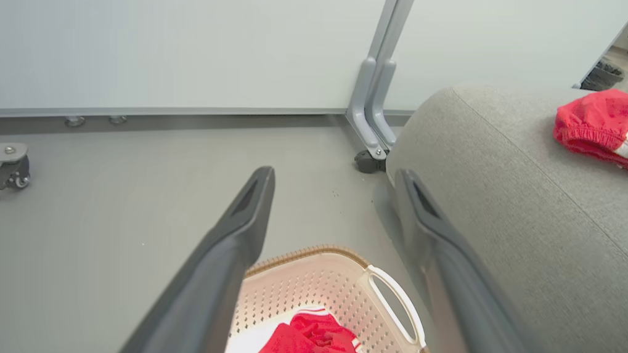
lens-to-spot at pixel <346, 223> distance: 66.3 cm
range the spot at pixel <107, 62> to the spot at pixel <159, 225>: 32.8 cm
the spot at pixel <447, 169> depth estimate: 47.7 cm
farther from lens, the spot at pixel <585, 347> or the spot at pixel <369, 333>: the spot at pixel <369, 333>
